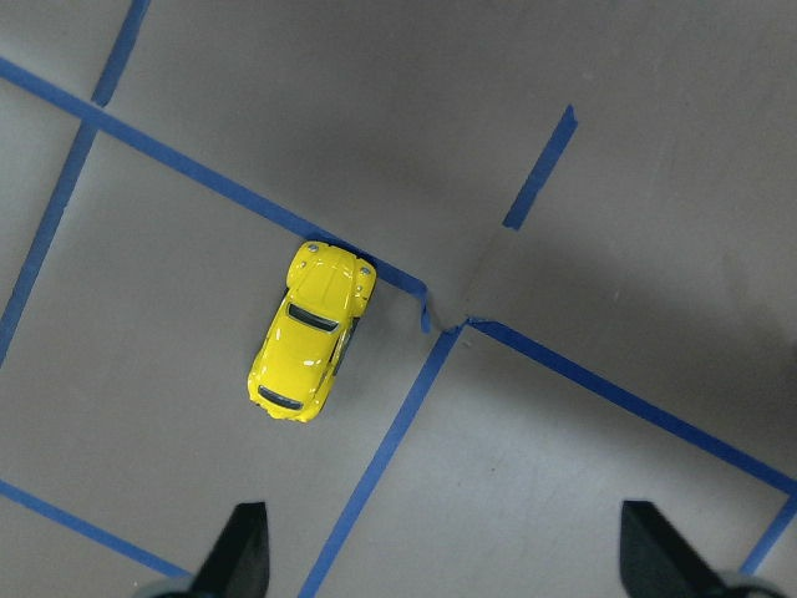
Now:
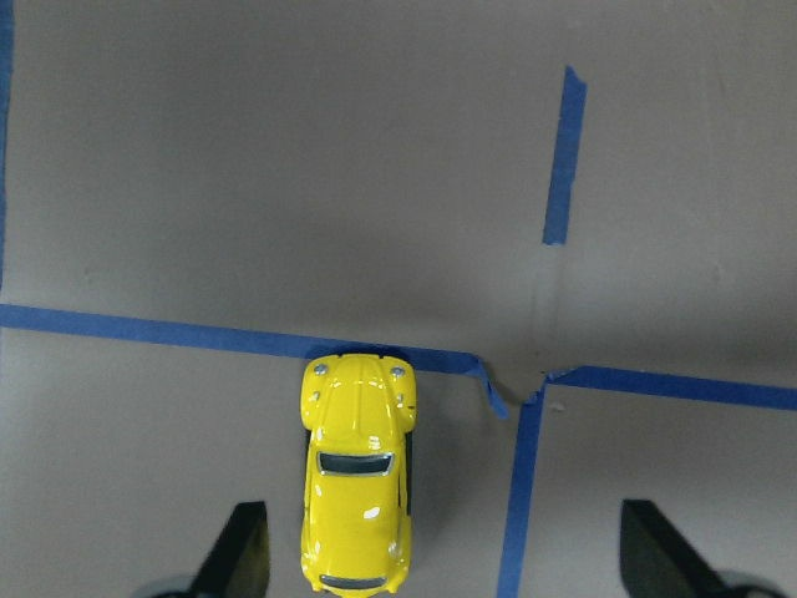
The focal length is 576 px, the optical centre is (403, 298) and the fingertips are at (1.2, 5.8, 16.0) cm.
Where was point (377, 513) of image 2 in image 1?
[313, 364]
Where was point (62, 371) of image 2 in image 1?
[130, 180]
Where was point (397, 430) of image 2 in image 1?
[349, 310]
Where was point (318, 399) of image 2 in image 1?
[303, 267]
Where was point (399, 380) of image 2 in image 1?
[363, 276]
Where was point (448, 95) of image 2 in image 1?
[479, 90]
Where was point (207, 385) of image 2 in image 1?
[228, 229]
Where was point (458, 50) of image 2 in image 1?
[498, 61]
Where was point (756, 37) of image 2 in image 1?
[710, 136]
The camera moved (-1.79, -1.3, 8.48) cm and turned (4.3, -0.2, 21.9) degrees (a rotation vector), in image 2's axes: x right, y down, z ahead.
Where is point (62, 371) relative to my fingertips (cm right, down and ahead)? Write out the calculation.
Match in image 1: (130, 180)
Lens distortion: small
Without the rotation = (130, 180) rotated by (-4.3, 0.2, -21.9) degrees = (118, 332)
Disparity in x = 118 − 62 = 56 px
Pixels from centre = 118 − 403 = -285 px
Depth = (focal length × move right − pixels from centre × move ahead) / disparity = (576 × (-1.79) − (-285) × 8.48) / 56 = (-1031.04 − (-2416.8)) / 56 = 1385.76 / 56 = 24.7 cm
Right of the camera = (x − centre x) × depth / focal length = (62 − 403) × 24.7 / 576 = -14.6 cm
Down from the camera = (y − centre y) × depth / focal length = (371 − 298) × 24.7 / 576 = 3.1 cm
From the fingertips = (right, down, depth) − fingertips = (-14.6, 3.1, 24.7) − (1.2, 5.8, 16.0) = (-15.8, -2.7, 8.7) cm
Between the fingers? no
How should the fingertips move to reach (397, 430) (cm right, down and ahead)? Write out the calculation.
Match in image 1: (349, 310)
Lens distortion: small
Without the rotation = (349, 310) rotated by (-4.3, 0.2, -21.9) degrees = (367, 371)
Disparity in y = 371 − 430 = -59 px
Pixels from centre = 371 − 298 = 73 px
Depth = (focal length × move down − pixels from centre × move ahead) / disparity = (576 × (-1.3) − 73 × 8.48) / (-59) = (-748.8 − 619.04) / (-59) = -1367.84 / (-59) = 23.2 cm
Right of the camera = (x − centre x) × depth / focal length = (397 − 403) × 23.2 / 576 = -0.2 cm
Down from the camera = (y − centre y) × depth / focal length = (430 − 298) × 23.2 / 576 = 5.3 cm
From the fingertips = (right, down, depth) − fingertips = (-0.2, 5.3, 23.2) − (1.2, 5.8, 16.0) = (-1.4, -0.5, 7.2) cm
Between the fingers? no
